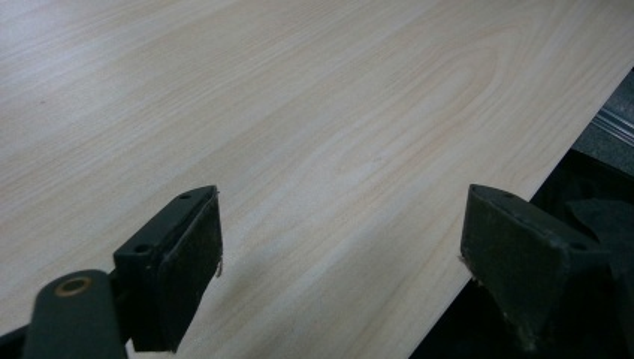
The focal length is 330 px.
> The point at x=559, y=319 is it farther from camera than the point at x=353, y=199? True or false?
False
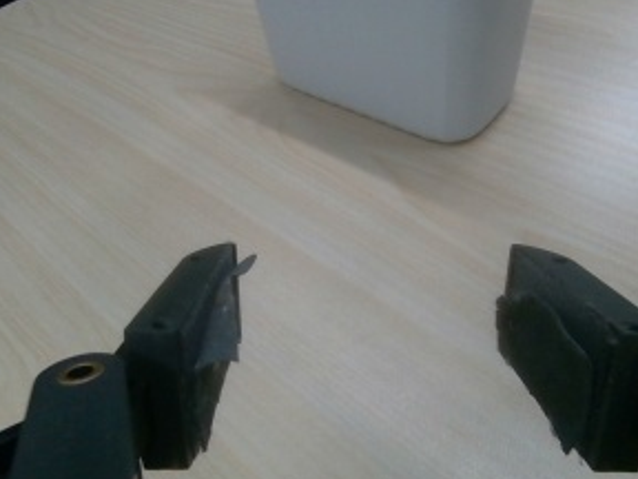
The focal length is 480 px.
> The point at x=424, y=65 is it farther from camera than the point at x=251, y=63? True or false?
False
